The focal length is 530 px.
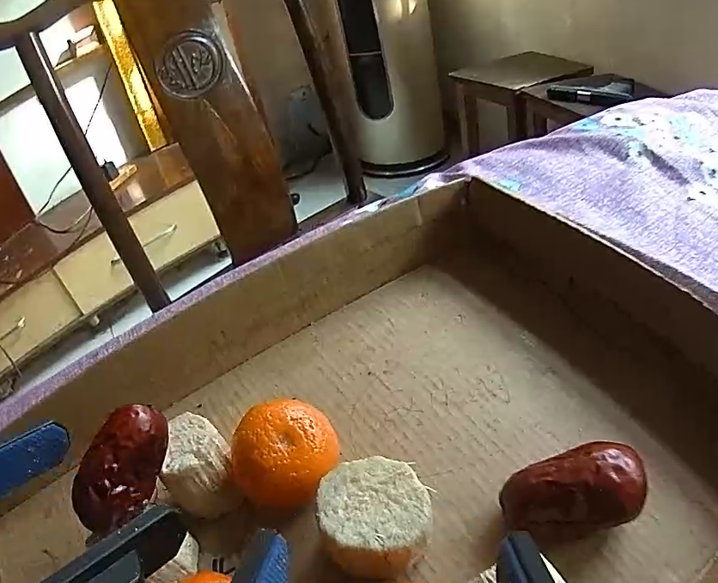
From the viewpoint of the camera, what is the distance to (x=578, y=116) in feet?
3.662

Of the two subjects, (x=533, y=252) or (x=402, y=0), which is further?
(x=402, y=0)

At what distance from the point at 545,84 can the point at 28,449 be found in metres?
1.423

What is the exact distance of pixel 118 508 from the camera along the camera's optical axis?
14.0cm

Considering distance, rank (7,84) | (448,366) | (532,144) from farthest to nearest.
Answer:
1. (7,84)
2. (532,144)
3. (448,366)

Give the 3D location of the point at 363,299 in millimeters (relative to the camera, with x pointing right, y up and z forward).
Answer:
(2, -4, 259)

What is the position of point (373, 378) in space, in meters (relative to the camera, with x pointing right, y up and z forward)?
(0.006, -0.036, 0.218)

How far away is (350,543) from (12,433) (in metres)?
0.158

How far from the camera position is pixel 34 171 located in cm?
166.2

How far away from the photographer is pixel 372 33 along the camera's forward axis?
165.0 cm

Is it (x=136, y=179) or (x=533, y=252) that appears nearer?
(x=533, y=252)

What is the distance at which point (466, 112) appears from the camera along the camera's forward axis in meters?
1.517

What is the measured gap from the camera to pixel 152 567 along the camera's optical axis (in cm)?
12.5

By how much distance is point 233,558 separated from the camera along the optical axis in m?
0.163

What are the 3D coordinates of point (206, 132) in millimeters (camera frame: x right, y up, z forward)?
(-208, 226, 689)

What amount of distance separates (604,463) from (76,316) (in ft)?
5.652

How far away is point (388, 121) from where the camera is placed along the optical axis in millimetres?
1855

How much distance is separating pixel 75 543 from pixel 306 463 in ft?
0.373

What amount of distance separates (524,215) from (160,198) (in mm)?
1520

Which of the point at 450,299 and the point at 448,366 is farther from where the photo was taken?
the point at 450,299

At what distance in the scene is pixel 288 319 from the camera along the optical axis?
9.68 inches

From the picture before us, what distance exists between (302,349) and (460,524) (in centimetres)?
11.1

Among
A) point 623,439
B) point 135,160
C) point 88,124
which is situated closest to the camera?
point 623,439
